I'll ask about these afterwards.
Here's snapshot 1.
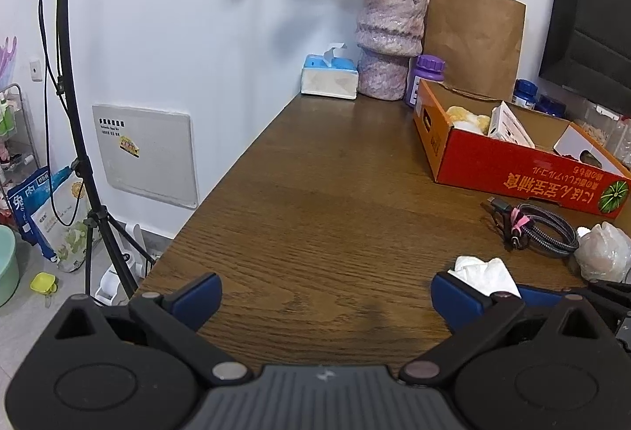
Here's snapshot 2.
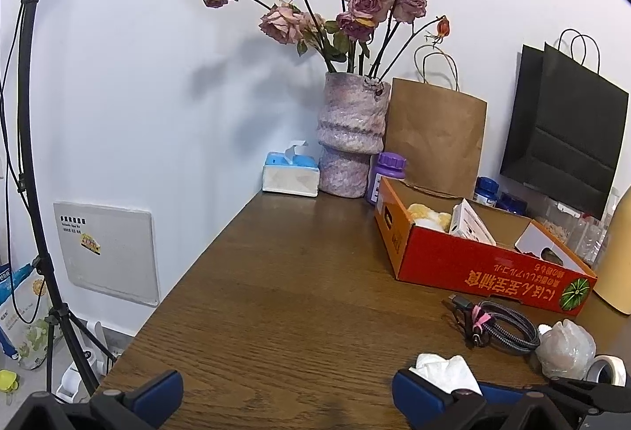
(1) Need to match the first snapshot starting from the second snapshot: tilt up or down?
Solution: down
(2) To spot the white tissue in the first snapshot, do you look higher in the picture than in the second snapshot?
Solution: yes
